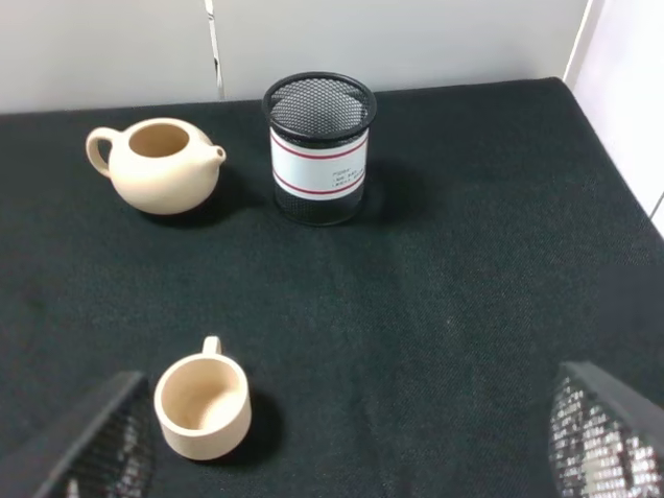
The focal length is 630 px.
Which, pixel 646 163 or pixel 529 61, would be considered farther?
pixel 529 61

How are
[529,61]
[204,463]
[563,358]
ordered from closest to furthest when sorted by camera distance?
1. [204,463]
2. [563,358]
3. [529,61]

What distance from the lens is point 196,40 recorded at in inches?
24.30

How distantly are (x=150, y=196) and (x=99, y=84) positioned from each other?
7.79 inches

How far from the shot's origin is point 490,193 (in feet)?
1.870

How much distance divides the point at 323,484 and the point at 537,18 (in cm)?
51.3

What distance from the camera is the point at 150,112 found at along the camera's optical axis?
2.103 feet

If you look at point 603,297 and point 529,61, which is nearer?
point 603,297

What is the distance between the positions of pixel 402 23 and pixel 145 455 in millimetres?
602

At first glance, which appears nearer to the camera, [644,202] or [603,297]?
[603,297]

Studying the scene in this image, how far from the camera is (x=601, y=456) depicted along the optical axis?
0.095 meters

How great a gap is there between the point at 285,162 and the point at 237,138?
13.4 centimetres

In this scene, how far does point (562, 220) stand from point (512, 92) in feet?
0.645

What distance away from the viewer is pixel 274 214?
543 mm

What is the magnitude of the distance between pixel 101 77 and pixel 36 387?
1.099ft

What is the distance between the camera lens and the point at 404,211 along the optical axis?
0.550 m

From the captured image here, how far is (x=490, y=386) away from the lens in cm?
43.2

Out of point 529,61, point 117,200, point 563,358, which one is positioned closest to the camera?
point 563,358

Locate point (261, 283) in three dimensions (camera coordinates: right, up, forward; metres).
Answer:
(-0.054, -0.027, 0.489)

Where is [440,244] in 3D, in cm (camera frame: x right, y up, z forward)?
(8.9, 0.3, 52.4)

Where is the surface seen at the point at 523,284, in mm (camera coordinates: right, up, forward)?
(149, -28, 496)

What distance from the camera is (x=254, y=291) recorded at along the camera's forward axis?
483 mm

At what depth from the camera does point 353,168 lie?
50.6 cm
